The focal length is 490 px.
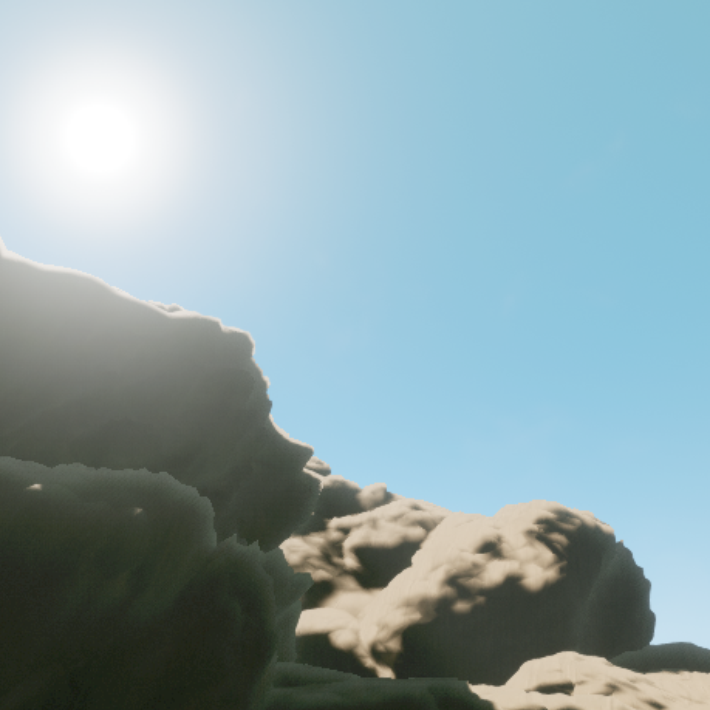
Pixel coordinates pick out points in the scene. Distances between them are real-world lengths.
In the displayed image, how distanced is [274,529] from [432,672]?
3591cm

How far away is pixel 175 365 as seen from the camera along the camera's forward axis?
34.4 meters

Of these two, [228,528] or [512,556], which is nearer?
[228,528]

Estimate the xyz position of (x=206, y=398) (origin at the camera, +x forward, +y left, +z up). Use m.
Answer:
(37.16, 11.48, -3.47)

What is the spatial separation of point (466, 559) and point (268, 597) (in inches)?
2625

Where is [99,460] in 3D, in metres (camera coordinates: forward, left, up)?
(28.60, 15.38, -6.42)

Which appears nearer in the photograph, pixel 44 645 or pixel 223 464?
pixel 44 645

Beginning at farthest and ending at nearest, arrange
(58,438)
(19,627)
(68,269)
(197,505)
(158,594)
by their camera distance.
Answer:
(68,269) > (58,438) > (197,505) > (158,594) > (19,627)

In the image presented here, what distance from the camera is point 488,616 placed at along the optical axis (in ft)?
227

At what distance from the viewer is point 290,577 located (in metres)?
23.4

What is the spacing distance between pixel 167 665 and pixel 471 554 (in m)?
73.7

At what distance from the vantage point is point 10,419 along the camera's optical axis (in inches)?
1107

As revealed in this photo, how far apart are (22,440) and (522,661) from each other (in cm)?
6833

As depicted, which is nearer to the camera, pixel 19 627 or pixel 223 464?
pixel 19 627

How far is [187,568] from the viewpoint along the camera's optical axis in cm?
1619

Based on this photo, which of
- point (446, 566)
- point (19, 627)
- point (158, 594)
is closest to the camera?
point (19, 627)

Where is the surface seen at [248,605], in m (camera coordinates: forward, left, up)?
(16.94, 3.82, -8.92)

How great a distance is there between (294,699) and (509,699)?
41.5ft

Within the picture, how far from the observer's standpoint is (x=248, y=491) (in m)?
45.9

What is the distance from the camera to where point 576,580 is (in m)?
76.3

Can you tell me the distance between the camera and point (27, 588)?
1130 centimetres

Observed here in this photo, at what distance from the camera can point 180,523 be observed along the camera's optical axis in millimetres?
15727

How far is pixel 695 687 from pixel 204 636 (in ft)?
210
